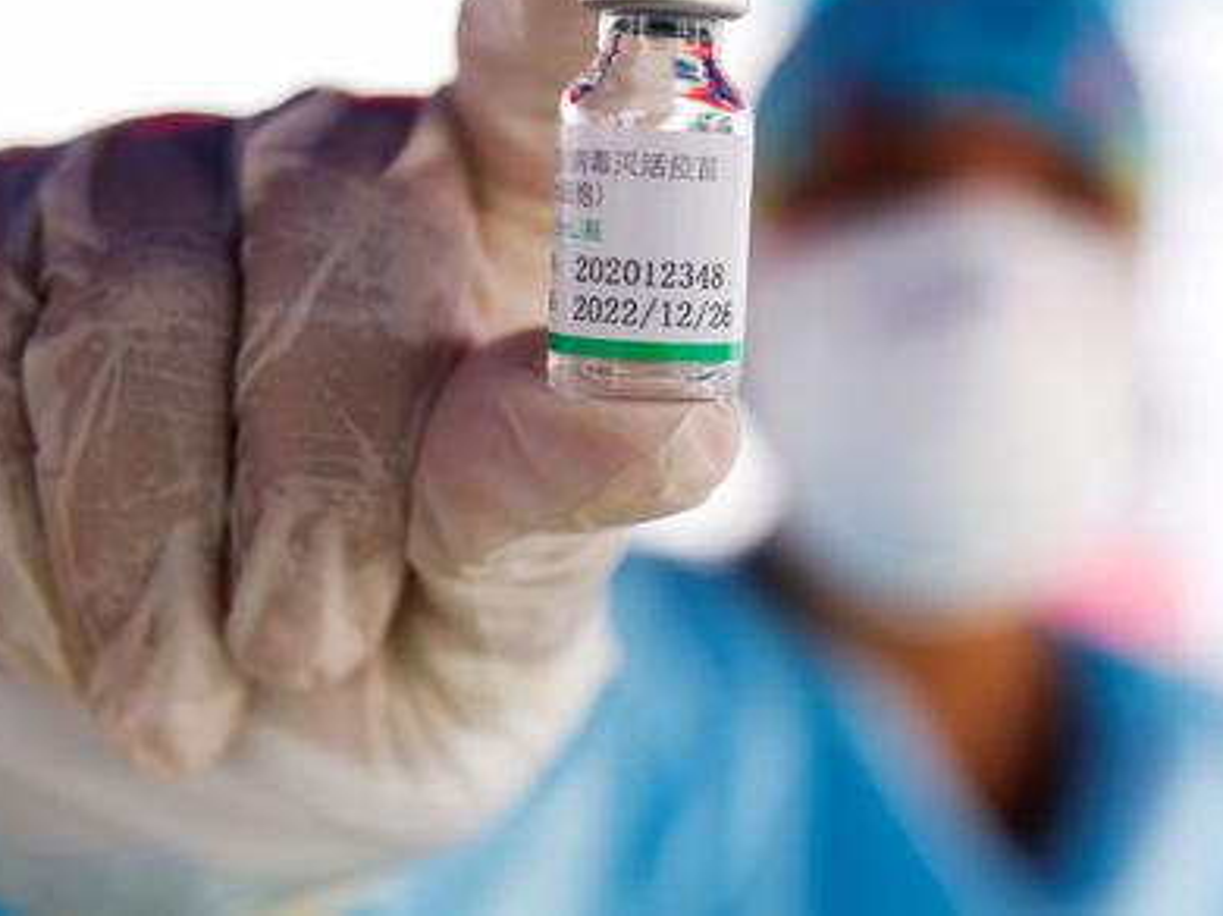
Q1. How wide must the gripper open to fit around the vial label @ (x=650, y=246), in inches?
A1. I'd say 0.7 inches.

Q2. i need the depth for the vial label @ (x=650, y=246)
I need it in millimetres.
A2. Around 199 millimetres.

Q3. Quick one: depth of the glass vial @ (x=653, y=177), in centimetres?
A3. 19.9 centimetres.

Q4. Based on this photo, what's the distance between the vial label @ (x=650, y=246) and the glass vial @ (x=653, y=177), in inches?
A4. The distance is about 0.2 inches.

